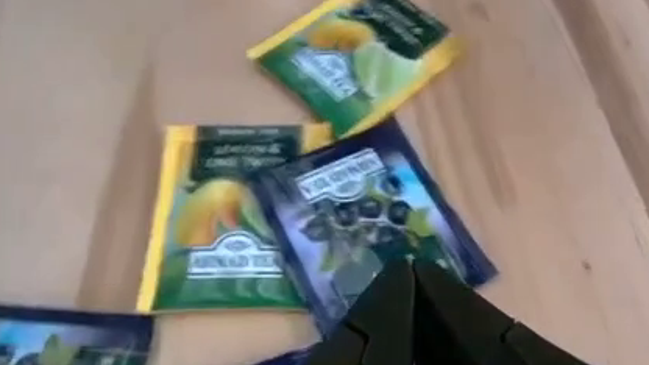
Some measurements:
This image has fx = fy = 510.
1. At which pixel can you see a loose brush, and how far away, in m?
I can't tell, because I don't see any loose brush.
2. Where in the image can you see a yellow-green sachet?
(223,219)
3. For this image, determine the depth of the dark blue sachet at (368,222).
About 0.184 m from the camera.
